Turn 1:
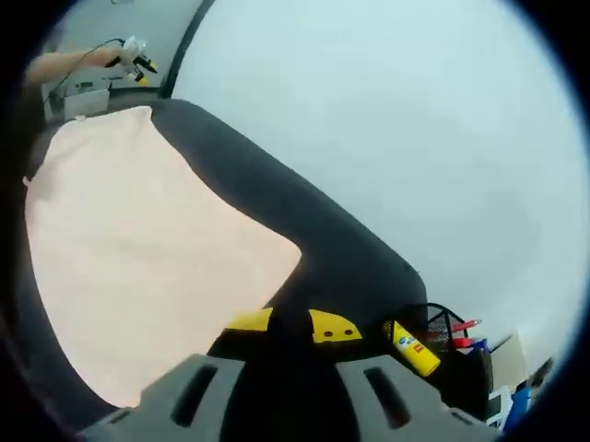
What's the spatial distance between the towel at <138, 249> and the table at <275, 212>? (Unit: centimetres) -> 23.6 centimeters
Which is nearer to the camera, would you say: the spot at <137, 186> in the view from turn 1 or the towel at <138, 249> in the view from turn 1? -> the towel at <138, 249> in the view from turn 1
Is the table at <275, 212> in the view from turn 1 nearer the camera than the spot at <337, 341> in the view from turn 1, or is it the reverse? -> the spot at <337, 341> in the view from turn 1
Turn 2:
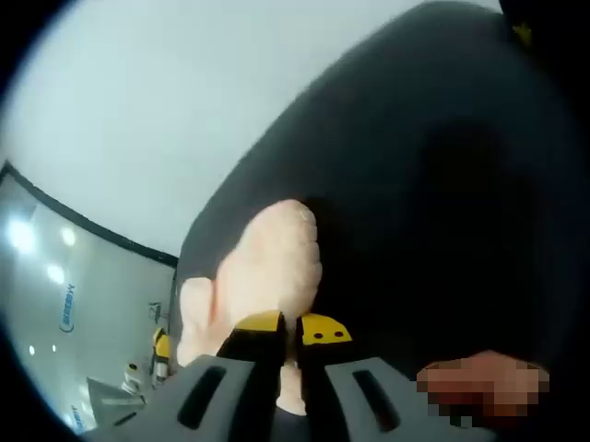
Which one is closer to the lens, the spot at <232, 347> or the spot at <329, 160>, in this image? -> the spot at <232, 347>
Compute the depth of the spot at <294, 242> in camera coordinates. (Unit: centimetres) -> 13.3 centimeters
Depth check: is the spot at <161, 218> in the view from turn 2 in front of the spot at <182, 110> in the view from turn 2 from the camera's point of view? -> no
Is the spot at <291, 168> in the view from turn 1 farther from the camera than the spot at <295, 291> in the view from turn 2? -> yes
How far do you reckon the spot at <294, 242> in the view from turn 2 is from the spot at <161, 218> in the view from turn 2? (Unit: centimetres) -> 73.7 centimeters
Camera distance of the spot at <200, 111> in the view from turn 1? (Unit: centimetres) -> 62.9 centimeters
